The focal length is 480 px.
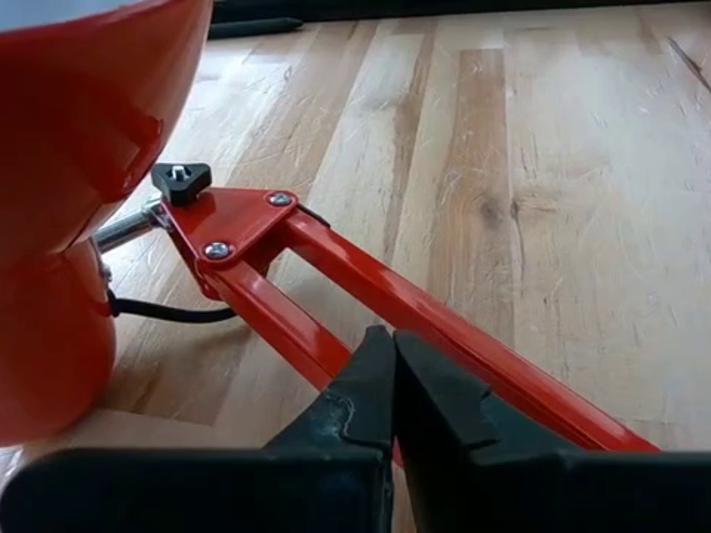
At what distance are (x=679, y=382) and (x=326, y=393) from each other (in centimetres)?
10.7

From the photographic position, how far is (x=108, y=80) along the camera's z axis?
77 mm

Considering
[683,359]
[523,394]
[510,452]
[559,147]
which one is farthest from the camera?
[559,147]

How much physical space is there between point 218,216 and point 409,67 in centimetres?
17.2

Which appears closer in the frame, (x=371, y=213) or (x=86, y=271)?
(x=86, y=271)

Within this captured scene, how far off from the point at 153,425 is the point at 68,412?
22 mm

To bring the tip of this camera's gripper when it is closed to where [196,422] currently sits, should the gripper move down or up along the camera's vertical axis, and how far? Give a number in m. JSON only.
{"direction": "down", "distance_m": 0.025}

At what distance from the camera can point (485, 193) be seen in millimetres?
189

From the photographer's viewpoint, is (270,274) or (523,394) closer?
(523,394)

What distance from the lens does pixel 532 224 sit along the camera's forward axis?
0.174 metres

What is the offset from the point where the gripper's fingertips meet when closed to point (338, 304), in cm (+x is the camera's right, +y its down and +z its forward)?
(-1.5, -0.7, 5.4)

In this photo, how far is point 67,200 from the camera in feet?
0.278

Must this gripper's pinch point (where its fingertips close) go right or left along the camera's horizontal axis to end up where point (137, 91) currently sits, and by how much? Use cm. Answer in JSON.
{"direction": "left", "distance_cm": 4.7}

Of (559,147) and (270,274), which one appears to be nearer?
(270,274)

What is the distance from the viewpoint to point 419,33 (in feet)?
0.975

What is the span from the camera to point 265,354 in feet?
0.489

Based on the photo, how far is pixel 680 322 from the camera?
0.460 feet

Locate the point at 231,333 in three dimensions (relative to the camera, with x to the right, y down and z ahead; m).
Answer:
(-0.040, 0.022, 0.156)

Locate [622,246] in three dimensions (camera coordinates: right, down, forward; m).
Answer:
(0.091, -0.007, 0.162)

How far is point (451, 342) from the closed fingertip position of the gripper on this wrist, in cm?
1.5

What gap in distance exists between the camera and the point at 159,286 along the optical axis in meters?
0.174

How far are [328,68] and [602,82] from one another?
146 mm

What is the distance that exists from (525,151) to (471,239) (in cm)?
5.8

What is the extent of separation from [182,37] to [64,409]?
10.1cm

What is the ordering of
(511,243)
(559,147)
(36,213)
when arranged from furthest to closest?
1. (559,147)
2. (511,243)
3. (36,213)

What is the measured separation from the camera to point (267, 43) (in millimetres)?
317

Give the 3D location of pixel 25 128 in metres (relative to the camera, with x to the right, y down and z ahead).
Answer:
(-0.049, -0.021, 0.071)
